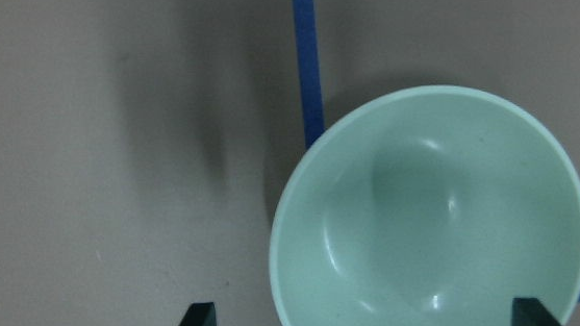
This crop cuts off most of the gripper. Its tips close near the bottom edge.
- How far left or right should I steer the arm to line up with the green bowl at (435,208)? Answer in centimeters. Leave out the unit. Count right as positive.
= 4
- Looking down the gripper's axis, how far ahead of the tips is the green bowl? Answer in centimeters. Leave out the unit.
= 8
